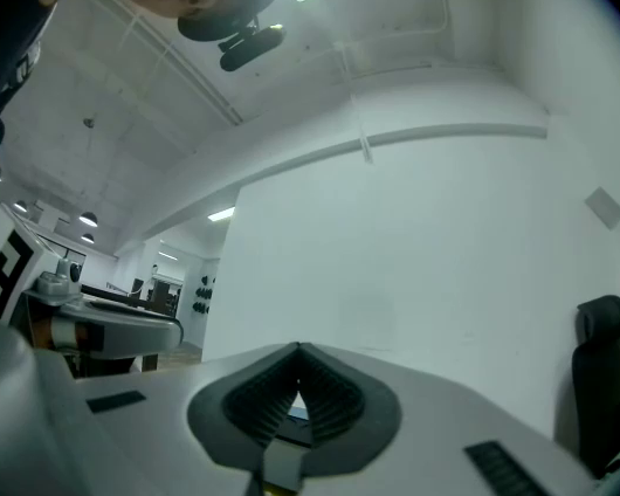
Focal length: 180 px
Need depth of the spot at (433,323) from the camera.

0.519 meters.

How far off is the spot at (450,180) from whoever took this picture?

0.662 meters.

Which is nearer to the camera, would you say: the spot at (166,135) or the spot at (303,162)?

The spot at (303,162).

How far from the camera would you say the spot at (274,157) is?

1.166 meters.

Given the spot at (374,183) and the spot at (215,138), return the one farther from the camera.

The spot at (215,138).

